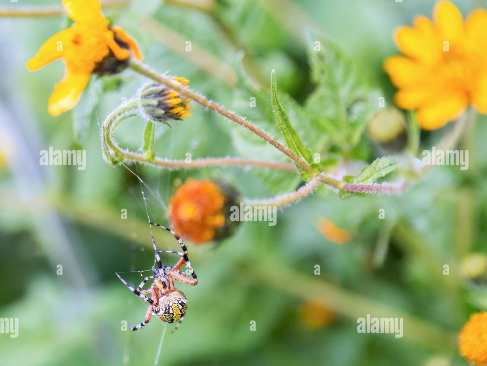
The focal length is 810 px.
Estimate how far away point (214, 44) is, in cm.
25.2
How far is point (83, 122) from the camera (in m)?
0.192
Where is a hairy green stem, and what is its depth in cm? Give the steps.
Location: (288, 196)
Opposite edges: (245, 204), (320, 183)
Span in the image = √((320 - 245)² + (204 - 183)²) = 78 px
True span ≈ 1.6 cm
Depth = focal length · true span / span in the image = 810 · 1.6 / 78 = 16.6 cm
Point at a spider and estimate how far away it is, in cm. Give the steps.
Location: (165, 287)
Opposite edges: (159, 318), (173, 231)
Span in the image = √((173 - 159)² + (318 - 231)²) = 88 px
True span ≈ 2.3 cm
Depth = focal length · true span / span in the image = 810 · 2.3 / 88 = 21.2 cm
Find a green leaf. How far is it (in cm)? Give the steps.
Location: (337, 93)
Opposite edges: (315, 32), (354, 146)
Span in the image = √((354 - 315)² + (146 - 32)²) = 120 px
True span ≈ 3.0 cm
Depth = focal length · true span / span in the image = 810 · 3.0 / 120 = 20.2 cm
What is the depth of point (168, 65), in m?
0.250
